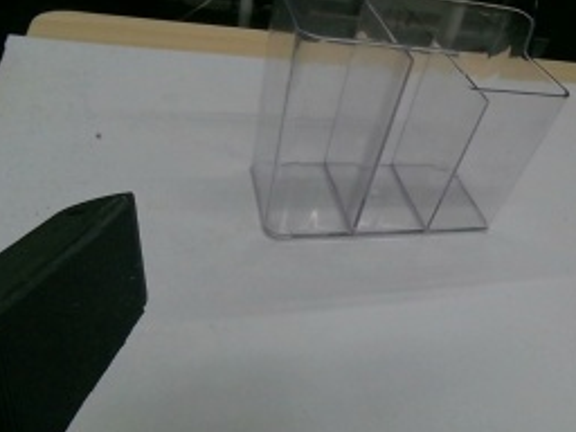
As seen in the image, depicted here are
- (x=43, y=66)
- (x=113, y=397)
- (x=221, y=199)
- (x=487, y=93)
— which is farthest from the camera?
(x=43, y=66)

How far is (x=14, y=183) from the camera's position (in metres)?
0.238

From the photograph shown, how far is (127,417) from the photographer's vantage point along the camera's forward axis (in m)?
0.168

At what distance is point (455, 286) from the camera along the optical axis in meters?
0.229

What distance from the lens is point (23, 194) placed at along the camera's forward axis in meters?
0.234

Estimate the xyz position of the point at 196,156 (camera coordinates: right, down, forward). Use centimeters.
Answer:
(-4.9, -3.3, 27.2)

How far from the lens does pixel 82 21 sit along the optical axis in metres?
0.411

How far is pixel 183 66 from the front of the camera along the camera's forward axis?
1.120ft

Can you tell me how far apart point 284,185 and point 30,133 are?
13.8 cm

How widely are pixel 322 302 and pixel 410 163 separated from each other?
75 mm

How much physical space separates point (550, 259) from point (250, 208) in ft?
0.537

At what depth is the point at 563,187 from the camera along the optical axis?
305mm

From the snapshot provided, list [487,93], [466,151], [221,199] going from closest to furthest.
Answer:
[487,93], [466,151], [221,199]

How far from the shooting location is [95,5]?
1509mm

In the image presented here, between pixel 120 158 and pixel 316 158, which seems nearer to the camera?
pixel 316 158

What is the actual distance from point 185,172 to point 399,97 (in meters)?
0.122

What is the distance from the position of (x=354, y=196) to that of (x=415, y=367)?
0.269 ft

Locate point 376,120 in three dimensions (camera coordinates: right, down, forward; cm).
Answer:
(3.8, -4.1, 20.5)

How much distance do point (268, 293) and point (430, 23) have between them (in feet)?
0.505

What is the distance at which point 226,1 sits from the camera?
181.4cm

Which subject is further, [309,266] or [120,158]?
[120,158]

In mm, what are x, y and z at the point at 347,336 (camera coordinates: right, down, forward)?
(25, 50, 201)

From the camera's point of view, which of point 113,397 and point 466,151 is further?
point 466,151
